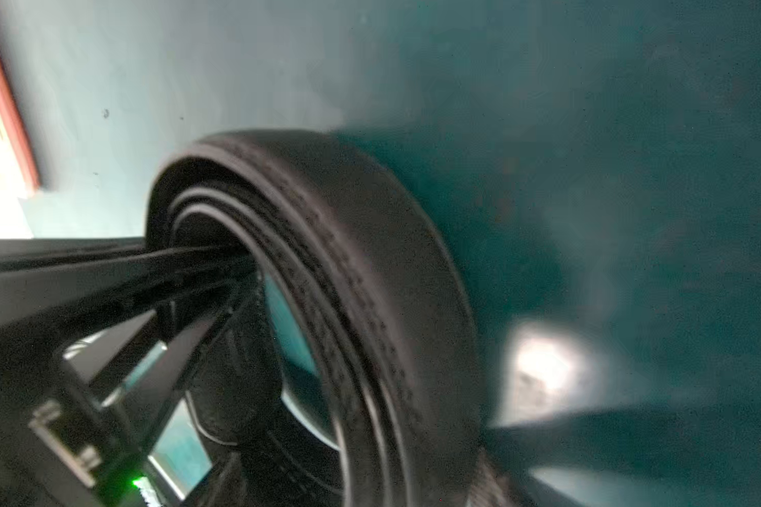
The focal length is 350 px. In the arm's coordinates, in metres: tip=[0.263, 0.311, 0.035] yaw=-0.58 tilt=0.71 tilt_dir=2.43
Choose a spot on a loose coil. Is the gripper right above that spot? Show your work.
Loose coil: at (379, 275)
Where the gripper would land: (400, 416)
Gap right in the image: about 0.009 m, ignoring height (the point only appears left of the landing spot because of the viewpoint)
Gap up in the image: about 0.057 m
Image right, in the arm's axes = (cos(yaw), sin(yaw)) = (cos(-0.58), sin(-0.58)) = (0.836, -0.548)
Image up, in the arm's axes = (-sin(yaw), cos(yaw)) = (0.548, 0.836)
Move = gap right * image right + gap up * image up = 0.009 * (0.836, -0.548) + 0.057 * (0.548, 0.836) = (0.039, 0.043) m
Target = tip + move = (0.263, 0.311) + (0.039, 0.043) = (0.302, 0.354) m
Length of the move = sqrt(0.039^2 + 0.043^2) = 0.058 m
Lined up (within 0.02 m)? 0.058 >= 0.02, so no
